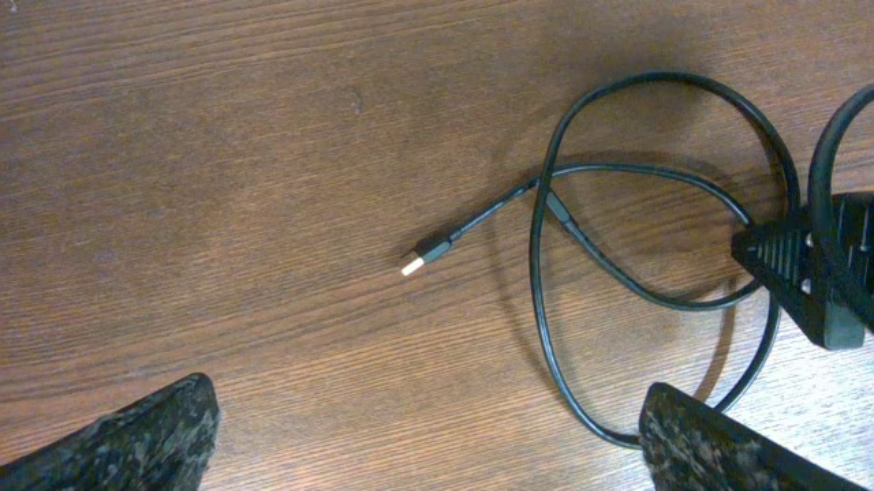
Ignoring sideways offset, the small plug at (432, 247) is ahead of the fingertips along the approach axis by 158 millimetres.
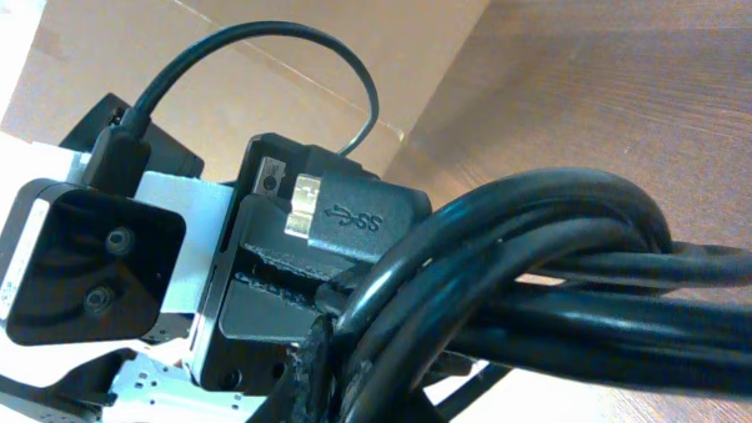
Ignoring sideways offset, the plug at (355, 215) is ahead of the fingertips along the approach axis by 27 millimetres.
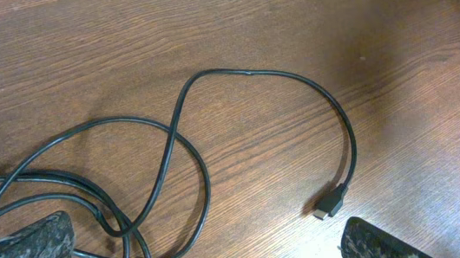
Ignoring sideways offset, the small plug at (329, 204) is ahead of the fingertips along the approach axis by 168 millimetres.
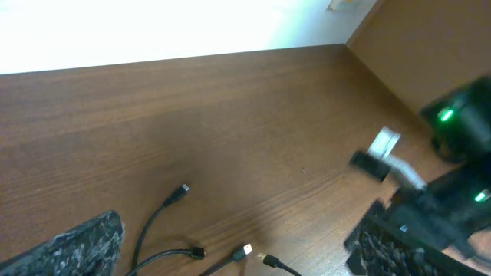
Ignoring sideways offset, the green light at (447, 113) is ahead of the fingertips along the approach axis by 165 millimetres.
